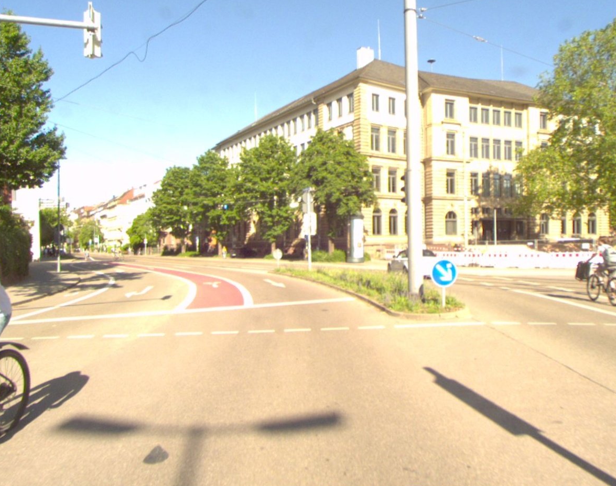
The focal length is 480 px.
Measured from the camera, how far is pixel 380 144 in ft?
174

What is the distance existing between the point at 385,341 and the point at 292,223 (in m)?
56.0

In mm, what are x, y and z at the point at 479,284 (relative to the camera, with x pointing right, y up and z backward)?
(7124, -1725, -19410)

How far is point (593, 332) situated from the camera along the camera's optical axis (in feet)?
28.2

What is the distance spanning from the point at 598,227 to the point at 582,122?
98.1 feet

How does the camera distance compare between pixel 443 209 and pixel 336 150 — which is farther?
pixel 443 209

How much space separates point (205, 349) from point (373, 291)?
6926 millimetres

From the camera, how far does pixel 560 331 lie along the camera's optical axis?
29.0ft

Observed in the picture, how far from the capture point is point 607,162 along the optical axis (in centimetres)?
3737

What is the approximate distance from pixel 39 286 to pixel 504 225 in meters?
56.3

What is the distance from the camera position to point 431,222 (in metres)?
54.6

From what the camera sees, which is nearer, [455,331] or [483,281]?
[455,331]

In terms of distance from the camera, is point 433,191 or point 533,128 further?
point 533,128

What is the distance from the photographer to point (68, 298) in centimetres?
1876

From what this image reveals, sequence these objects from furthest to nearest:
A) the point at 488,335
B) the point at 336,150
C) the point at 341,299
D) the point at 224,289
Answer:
the point at 336,150 → the point at 224,289 → the point at 341,299 → the point at 488,335

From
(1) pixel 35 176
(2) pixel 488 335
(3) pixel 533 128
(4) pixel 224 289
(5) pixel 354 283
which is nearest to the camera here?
(2) pixel 488 335

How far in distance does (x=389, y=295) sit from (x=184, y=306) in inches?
252

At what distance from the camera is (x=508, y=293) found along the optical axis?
51.3 feet

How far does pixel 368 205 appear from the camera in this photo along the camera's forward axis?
44.8 meters

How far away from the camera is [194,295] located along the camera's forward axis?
17791 mm

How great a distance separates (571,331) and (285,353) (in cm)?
537

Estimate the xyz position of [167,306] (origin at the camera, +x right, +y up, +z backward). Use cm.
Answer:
(-428, -197, -1479)

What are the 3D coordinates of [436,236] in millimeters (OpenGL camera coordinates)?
(14911, 728, -54395)
